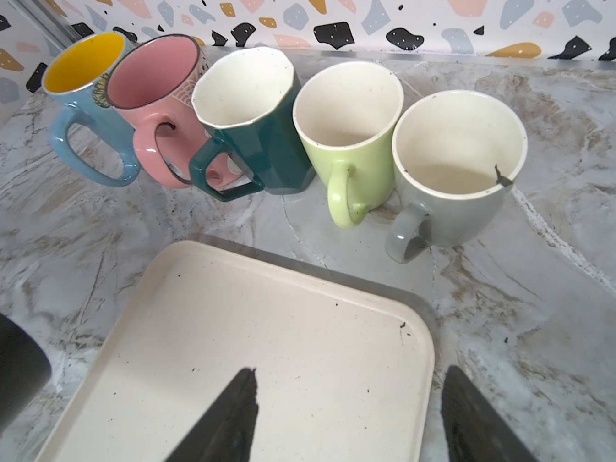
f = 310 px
Operator: In the picture, would the tray at 220,311 be moved right or left to get to the grey handle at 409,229?
Robot: right
Operator: As seen in the picture, which way should the gripper move horizontally to make room between itself and the white mug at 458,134?
Robot: left
Operator: Look at the tray at 220,311. Is the grey handle closer to the camera than that, or farther?
Robot: closer
Operator: In the picture, does the path from the grey handle to the white mug go down or up?
Robot: up
Operator: To get to the white mug, does the tray at 220,311 need to travel up or down in the frame?
Robot: up
